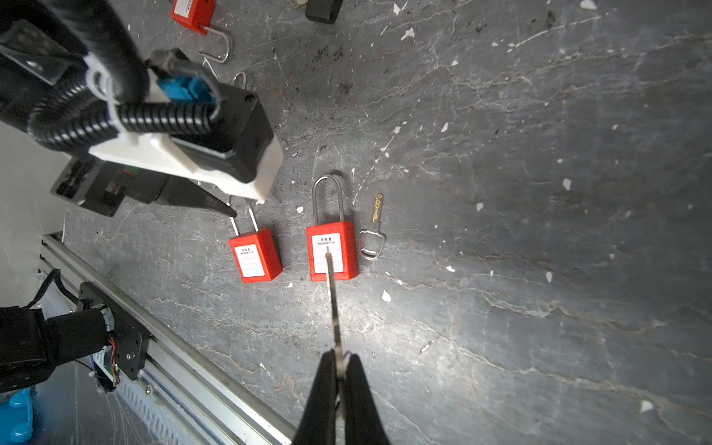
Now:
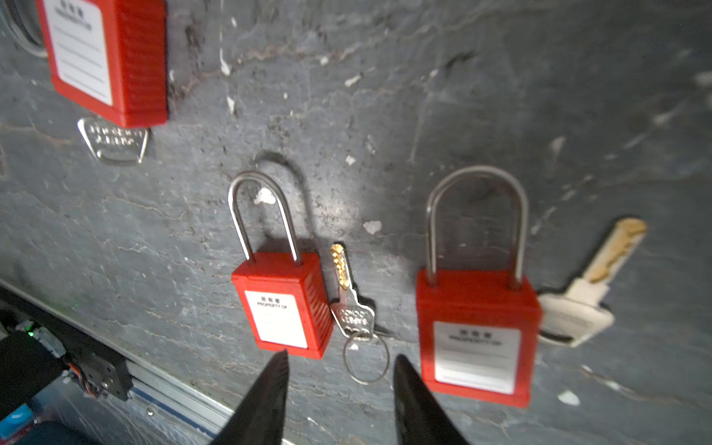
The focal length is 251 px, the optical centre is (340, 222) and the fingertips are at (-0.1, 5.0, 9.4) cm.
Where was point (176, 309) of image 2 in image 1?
[201, 278]
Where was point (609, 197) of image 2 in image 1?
[371, 187]
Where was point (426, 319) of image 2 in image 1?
[309, 236]
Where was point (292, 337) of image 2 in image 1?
[257, 271]
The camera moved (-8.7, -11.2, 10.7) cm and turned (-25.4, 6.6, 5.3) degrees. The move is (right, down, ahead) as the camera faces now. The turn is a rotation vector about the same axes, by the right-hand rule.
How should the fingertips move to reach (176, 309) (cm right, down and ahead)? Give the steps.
Match in image 1: (201, 278)
Lens distortion: small
Corrected for the turn = (201, 278) rotated by (25.4, -6.6, -5.3) degrees = (163, 180)
Parallax in y = 180 - 309 = -129 px
Pixels from centre = 180 - 222 = -42 px
Depth = (focal length × move down - pixels from centre × move ahead) / parallax = (251 × (-11.2) - (-42) × 10.7) / (-129) = (-2811.2 - (-449.4)) / (-129) = -2361.8 / (-129) = 18.3 cm
Right of the camera ≈ -11.9 cm
Down from the camera ≈ 5.9 cm
From the fingertips = (right, down, depth) - fingertips = (-11.9, 5.9, 18.3) - (-0.1, 5.0, 9.4) = (-11.8, 0.9, 8.9) cm
Between the fingers? no
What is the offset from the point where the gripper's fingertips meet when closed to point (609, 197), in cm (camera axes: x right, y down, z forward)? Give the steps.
Match in image 1: (371, 187)
Lens distortion: small
Corrected for the turn = (371, 187) rotated by (25.4, -6.6, -5.3) degrees = (335, 56)
Parallax in x = 335 - 609 = -274 px
Pixels from centre = 335 - 340 = -5 px
Depth = (focal length × move right - pixels from centre × move ahead) / parallax = (251 × (-8.7) - (-5) × 10.7) / (-274) = (-2183.7 - (-53.5)) / (-274) = -2130.2 / (-274) = 7.8 cm
Right of the camera = (x - centre x) × depth / focal length = (609 - 340) × 7.8 / 251 = 8.4 cm
Down from the camera = (y - centre y) × depth / focal length = (197 - 222) × 7.8 / 251 = -0.8 cm
From the fingertips = (right, down, depth) - fingertips = (8.4, -0.8, 7.8) - (-0.1, 5.0, 9.4) = (8.5, -5.8, -1.6) cm
Between the fingers? no
